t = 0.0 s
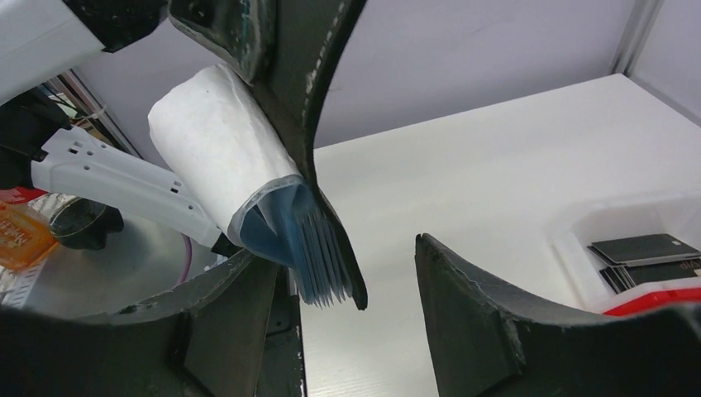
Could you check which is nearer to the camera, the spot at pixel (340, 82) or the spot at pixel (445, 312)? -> spot at pixel (445, 312)
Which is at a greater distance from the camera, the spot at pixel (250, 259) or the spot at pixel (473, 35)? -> spot at pixel (473, 35)
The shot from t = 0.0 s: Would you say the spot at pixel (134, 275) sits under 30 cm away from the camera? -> No.
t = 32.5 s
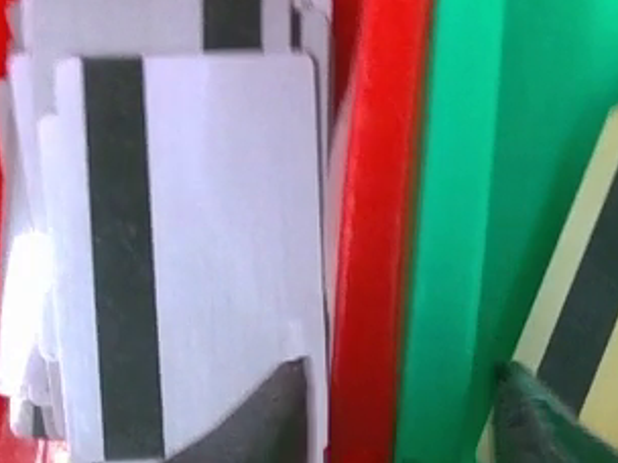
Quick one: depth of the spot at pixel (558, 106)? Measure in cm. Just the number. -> 20.9
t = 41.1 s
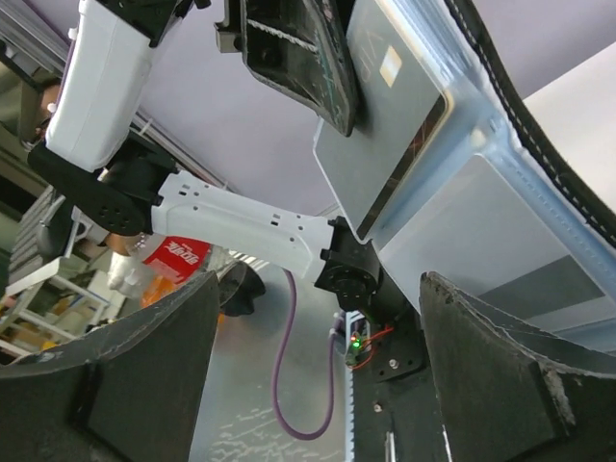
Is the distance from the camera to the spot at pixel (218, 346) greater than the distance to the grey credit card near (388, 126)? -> Yes.
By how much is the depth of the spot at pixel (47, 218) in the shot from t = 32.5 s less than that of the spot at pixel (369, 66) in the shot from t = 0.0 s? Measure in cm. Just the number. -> 47.5
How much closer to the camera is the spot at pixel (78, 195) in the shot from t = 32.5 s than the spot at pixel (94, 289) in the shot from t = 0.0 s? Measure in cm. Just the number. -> 40.1
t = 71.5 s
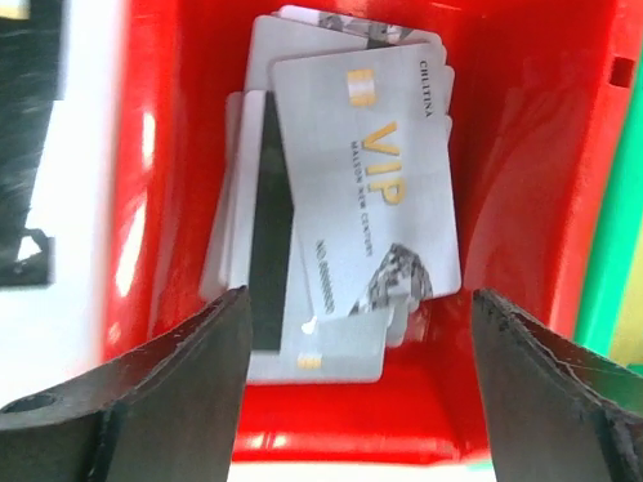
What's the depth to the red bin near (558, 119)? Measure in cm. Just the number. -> 14.9
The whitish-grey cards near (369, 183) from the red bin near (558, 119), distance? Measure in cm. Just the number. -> 6.2
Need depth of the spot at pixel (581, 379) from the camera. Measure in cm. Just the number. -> 8.3
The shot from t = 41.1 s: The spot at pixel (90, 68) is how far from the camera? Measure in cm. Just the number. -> 32.9
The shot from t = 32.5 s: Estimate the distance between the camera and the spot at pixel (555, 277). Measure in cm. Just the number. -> 19.4
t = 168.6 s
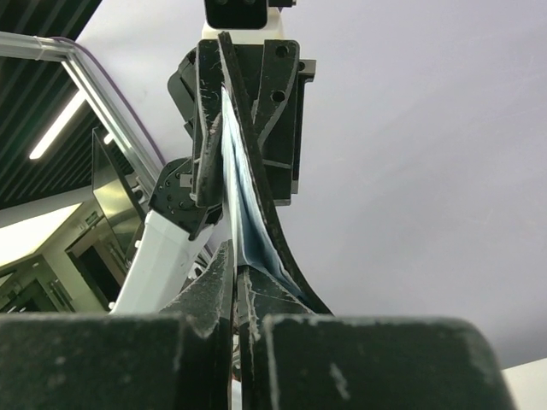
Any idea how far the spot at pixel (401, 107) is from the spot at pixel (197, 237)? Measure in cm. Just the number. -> 37.2
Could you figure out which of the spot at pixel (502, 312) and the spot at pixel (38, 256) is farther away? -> spot at pixel (38, 256)
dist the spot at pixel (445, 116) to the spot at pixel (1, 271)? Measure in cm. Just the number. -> 485.6
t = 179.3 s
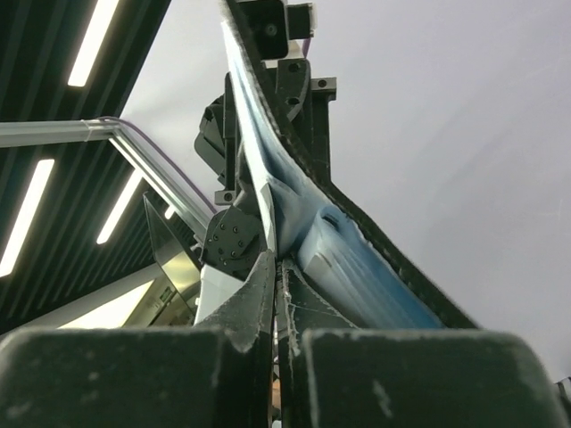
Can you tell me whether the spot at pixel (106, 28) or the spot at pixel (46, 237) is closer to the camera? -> spot at pixel (106, 28)
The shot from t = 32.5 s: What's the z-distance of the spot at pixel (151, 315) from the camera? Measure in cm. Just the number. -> 18.5
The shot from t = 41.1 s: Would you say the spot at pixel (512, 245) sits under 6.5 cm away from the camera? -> No.
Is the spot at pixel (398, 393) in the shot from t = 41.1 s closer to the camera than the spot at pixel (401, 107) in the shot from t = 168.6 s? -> Yes.
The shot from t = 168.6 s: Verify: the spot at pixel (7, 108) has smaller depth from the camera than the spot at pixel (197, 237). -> No.
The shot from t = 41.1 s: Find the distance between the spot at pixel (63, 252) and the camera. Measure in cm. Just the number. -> 56.8
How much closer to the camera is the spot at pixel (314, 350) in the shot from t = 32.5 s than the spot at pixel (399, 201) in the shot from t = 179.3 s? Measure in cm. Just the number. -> 44.7
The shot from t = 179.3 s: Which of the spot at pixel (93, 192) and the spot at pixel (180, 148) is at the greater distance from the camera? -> spot at pixel (93, 192)
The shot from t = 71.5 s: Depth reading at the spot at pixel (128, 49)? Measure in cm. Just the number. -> 11.8
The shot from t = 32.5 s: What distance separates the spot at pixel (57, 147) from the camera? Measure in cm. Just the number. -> 18.9
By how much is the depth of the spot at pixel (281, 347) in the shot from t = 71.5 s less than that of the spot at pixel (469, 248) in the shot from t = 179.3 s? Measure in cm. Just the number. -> 40.3
